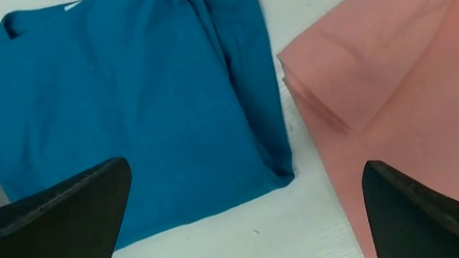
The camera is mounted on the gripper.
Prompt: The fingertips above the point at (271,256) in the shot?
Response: Yes.

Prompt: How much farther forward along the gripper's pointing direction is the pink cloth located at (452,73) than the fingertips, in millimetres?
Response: Looks like 123 millimetres.

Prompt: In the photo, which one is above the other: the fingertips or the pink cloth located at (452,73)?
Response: In the photo, the pink cloth located at (452,73) is above the fingertips.

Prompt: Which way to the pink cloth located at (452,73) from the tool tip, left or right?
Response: Easy: right.

